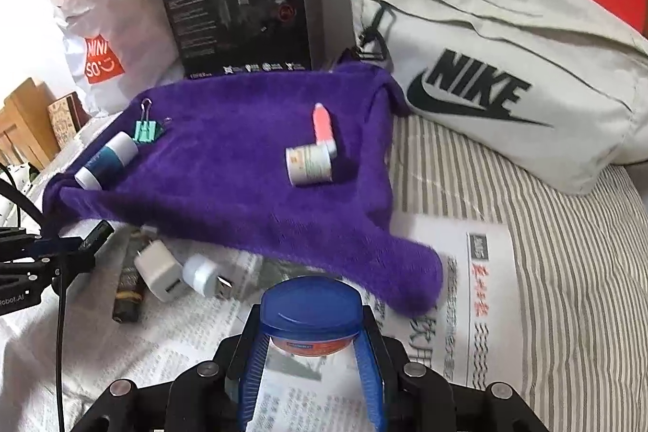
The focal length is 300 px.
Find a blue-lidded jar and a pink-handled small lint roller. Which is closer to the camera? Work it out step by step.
Blue-lidded jar: pixel (309, 315), depth ~ 9.6 cm
Pink-handled small lint roller: pixel (322, 121), depth ~ 26.3 cm
Comparison: 9.6 < 26.3
Closer to the camera: blue-lidded jar
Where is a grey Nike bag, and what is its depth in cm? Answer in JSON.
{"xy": [495, 52], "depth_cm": 17.2}
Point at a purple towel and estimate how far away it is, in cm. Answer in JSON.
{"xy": [213, 181], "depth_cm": 24.4}
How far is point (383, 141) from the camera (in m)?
0.211
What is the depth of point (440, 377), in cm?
7.0
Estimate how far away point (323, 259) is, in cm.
17.6
